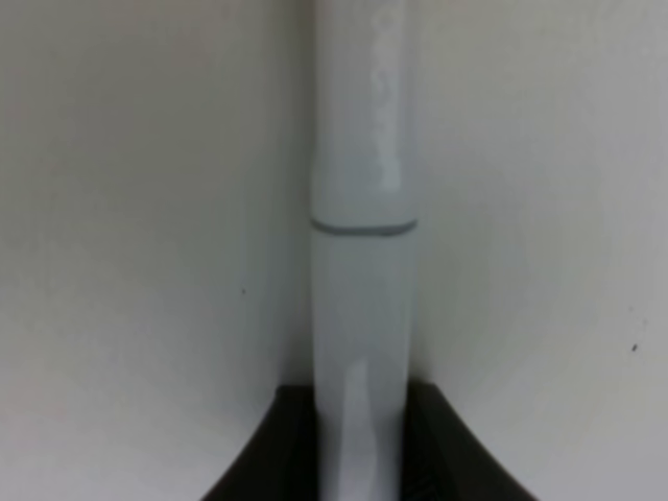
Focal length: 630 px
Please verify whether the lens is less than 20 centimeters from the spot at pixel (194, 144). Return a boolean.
true
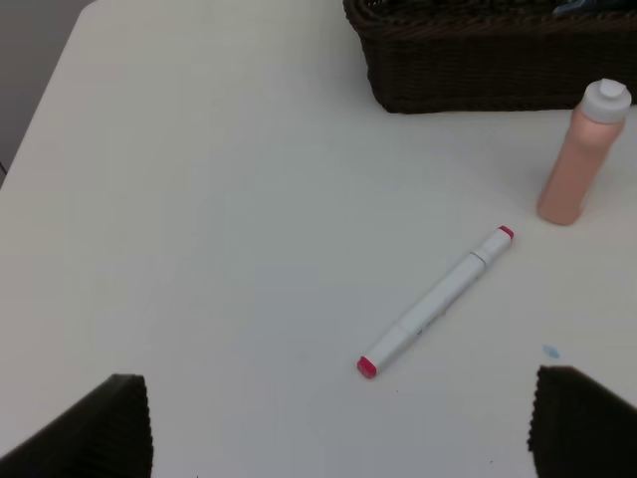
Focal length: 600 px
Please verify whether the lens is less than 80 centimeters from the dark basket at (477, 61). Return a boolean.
true
